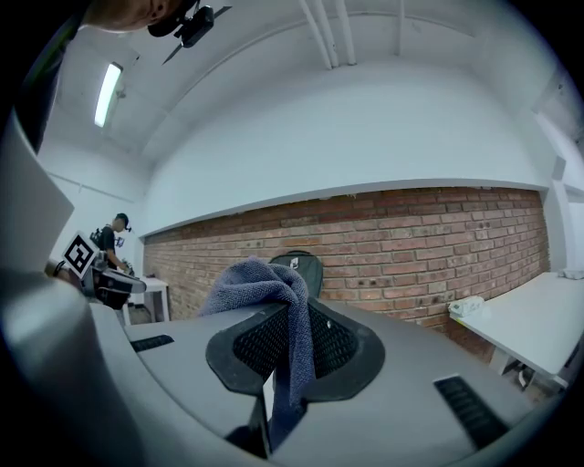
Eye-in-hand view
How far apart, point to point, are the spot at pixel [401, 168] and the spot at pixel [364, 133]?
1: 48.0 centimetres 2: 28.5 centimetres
2
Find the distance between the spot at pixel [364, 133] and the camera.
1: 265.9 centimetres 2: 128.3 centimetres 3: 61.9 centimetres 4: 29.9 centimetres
3
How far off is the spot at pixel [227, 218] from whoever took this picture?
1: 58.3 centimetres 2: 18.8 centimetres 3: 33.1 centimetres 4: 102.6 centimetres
4
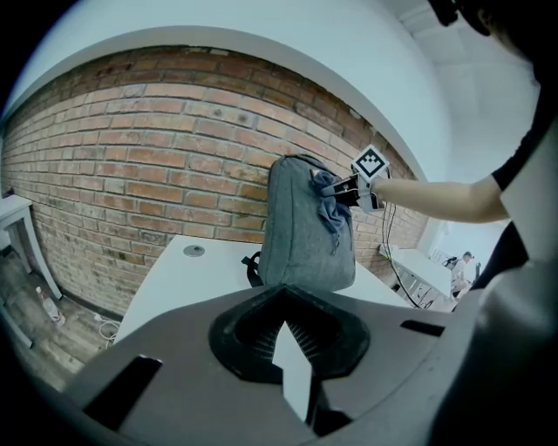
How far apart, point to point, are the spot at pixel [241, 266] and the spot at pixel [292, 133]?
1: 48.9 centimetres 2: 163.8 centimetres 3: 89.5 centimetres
1
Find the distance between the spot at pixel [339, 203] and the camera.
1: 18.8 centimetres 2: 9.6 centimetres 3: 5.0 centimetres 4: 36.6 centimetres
4
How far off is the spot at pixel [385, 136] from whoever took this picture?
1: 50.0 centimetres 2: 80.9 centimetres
1
